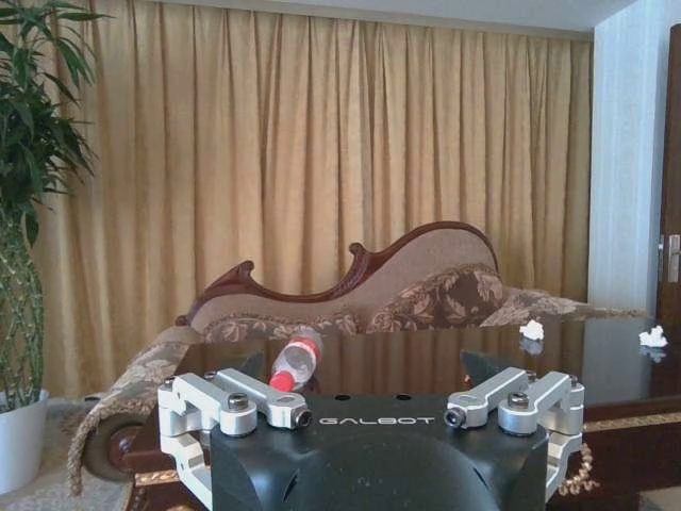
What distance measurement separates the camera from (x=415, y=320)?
76.91 inches

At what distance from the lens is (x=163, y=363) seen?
57.34 inches

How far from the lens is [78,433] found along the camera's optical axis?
106.2 centimetres

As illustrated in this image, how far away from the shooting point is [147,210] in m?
2.463

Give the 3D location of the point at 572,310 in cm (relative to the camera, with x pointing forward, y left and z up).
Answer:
(170.1, -94.3, -20.3)

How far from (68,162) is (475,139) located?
2423mm

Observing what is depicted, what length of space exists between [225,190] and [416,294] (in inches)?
52.73

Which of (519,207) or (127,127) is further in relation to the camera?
(519,207)

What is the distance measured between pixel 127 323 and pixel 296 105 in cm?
166.8

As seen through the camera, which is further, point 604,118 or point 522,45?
point 522,45

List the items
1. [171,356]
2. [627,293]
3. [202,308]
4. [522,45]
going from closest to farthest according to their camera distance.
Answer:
[171,356], [202,308], [627,293], [522,45]

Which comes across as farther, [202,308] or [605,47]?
[605,47]

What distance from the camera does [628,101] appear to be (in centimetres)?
232.3

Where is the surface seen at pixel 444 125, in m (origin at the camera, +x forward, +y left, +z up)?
(2.837, -0.694, 0.919)

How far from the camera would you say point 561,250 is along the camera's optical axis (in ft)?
10.088

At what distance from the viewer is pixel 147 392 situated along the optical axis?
1.179 meters

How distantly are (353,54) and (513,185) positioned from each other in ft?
4.652

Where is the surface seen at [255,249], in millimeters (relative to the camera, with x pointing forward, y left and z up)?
(2583, 528, 68)

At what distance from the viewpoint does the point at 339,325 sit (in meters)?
1.956

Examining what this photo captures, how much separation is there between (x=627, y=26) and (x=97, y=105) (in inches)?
118.42

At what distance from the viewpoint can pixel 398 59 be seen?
8.927ft

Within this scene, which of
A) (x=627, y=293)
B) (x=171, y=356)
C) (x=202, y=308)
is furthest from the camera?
(x=627, y=293)

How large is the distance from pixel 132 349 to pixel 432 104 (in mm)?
2457
